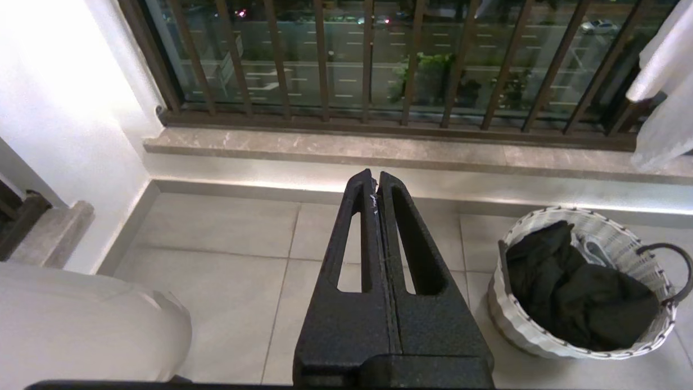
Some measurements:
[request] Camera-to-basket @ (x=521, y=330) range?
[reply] It's about 86.1 cm away.
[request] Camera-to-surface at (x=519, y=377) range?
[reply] It's about 102.7 cm away.
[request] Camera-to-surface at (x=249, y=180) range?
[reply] It's about 135.2 cm away.
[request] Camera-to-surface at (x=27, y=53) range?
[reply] It's about 89.8 cm away.
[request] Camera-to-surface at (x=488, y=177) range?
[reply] It's about 123.3 cm away.
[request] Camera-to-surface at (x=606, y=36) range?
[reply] It's about 96.1 cm away.
